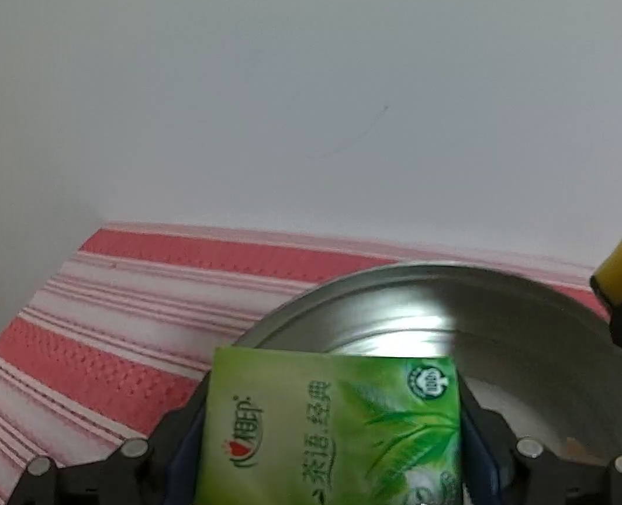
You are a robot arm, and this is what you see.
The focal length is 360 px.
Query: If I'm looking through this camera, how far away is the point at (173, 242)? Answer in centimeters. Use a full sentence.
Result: Seen from the camera, the point at (173, 242) lies at a depth of 37.9 cm.
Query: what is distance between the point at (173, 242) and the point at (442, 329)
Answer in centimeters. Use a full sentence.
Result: From the point at (173, 242) to the point at (442, 329) it is 29.1 cm.
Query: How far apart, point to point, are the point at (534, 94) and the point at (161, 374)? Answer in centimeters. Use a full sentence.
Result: Measured in 3D, the distance from the point at (534, 94) to the point at (161, 374) is 37.0 cm.
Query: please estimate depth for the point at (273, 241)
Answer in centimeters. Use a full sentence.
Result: From where the picture was taken, the point at (273, 241) is about 36.6 cm away.
